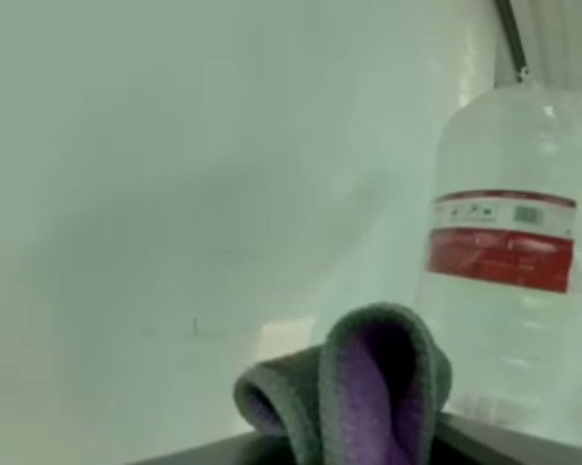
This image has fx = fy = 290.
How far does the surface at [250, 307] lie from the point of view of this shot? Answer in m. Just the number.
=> 0.401
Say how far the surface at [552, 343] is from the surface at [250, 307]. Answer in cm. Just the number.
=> 37.5
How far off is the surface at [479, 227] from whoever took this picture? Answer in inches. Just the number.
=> 10.1
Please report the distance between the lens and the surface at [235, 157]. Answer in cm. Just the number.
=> 38.2
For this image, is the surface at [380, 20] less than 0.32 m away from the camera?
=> no
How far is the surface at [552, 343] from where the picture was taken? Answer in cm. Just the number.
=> 19.2
